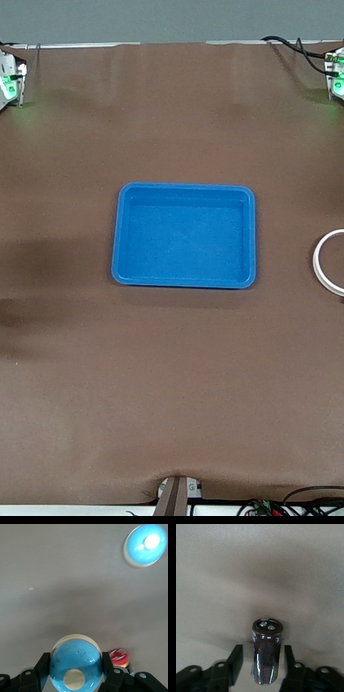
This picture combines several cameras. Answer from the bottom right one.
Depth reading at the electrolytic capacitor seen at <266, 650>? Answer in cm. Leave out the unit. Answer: 13.5
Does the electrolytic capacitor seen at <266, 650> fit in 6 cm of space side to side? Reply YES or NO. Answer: YES
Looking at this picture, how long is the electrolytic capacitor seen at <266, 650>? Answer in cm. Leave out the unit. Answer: 6.7
